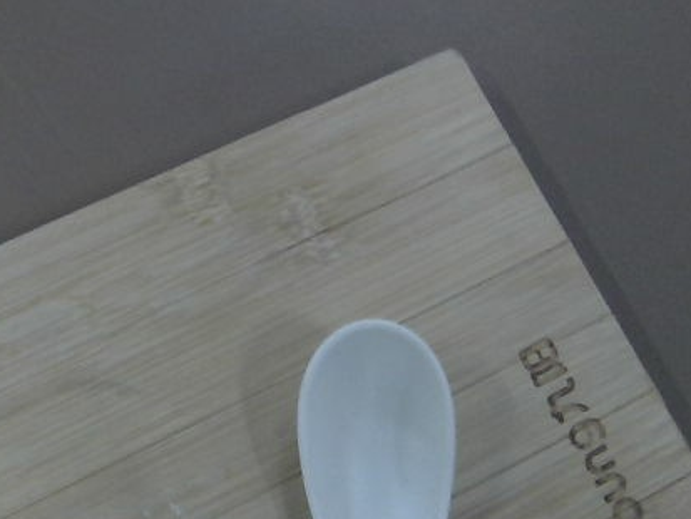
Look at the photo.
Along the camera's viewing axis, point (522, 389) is 20.6 cm out.
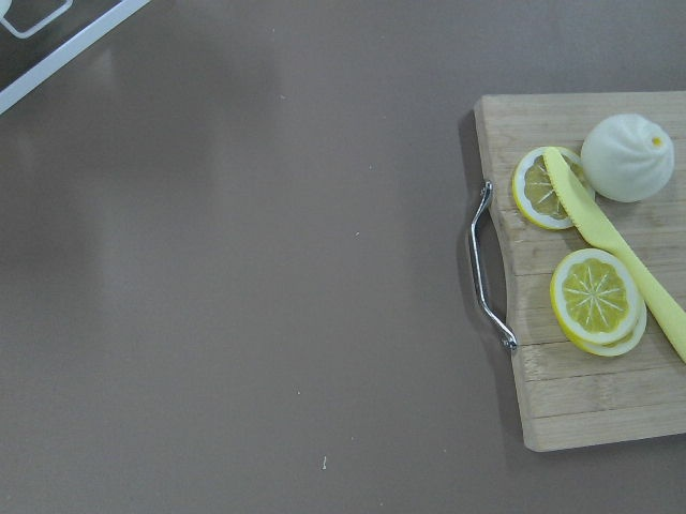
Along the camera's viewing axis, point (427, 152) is 34.7 cm out.
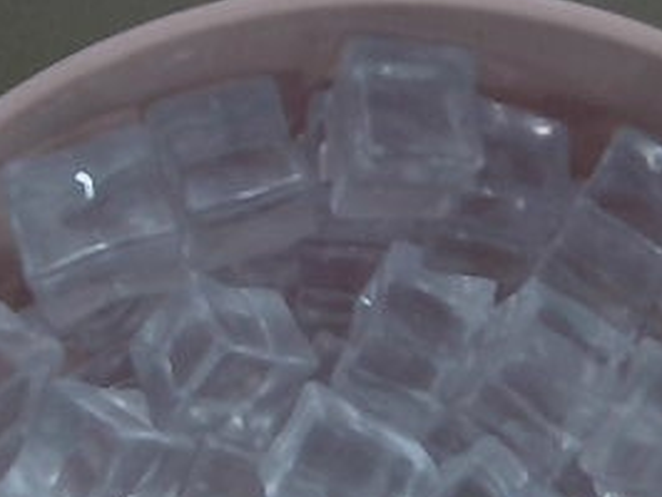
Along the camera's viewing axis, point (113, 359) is 20.3 cm out.
